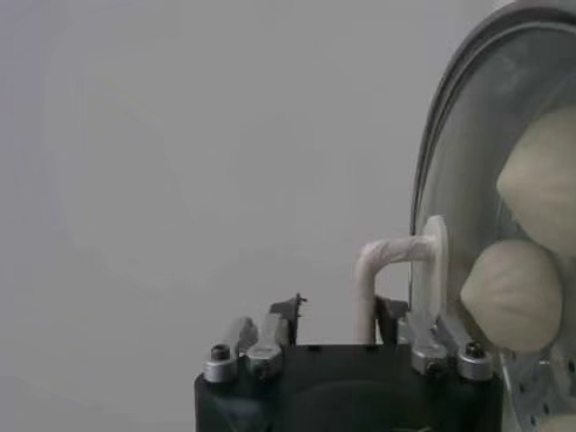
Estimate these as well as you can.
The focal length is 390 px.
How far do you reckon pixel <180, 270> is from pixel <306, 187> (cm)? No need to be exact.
around 22 centimetres

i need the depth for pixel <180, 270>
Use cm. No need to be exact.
around 57 centimetres

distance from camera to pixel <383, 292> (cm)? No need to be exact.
around 54 centimetres

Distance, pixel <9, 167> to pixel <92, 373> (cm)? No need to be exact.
around 33 centimetres

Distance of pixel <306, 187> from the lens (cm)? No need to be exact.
around 55 centimetres

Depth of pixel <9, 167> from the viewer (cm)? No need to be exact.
around 60 centimetres

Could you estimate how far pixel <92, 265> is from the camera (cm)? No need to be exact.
around 58 centimetres

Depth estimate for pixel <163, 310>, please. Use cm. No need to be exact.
around 57 centimetres

